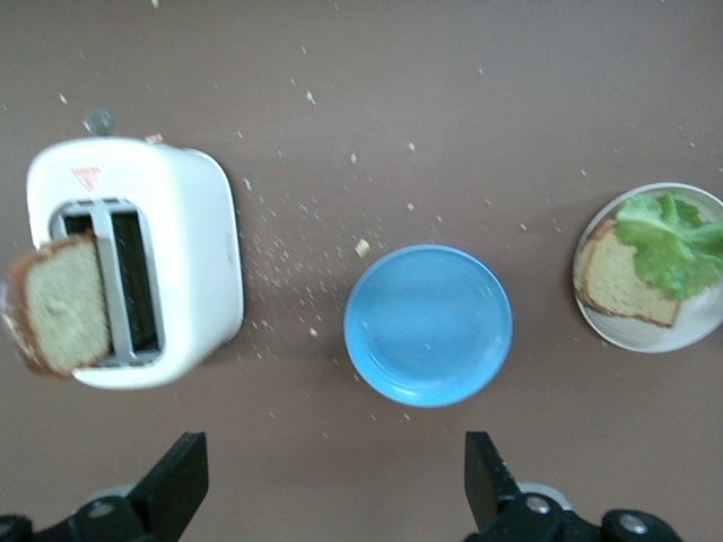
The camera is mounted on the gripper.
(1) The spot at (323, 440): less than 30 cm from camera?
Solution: no
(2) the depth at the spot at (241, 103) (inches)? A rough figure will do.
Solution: It's about 20 in away.
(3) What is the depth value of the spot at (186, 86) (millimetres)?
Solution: About 501 mm from the camera.
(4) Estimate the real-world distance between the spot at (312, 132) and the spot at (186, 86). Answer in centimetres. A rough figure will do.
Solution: approx 15 cm
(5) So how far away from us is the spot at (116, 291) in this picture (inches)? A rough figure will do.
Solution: Around 15 in.
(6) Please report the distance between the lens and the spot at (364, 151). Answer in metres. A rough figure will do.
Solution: Close to 0.51 m.
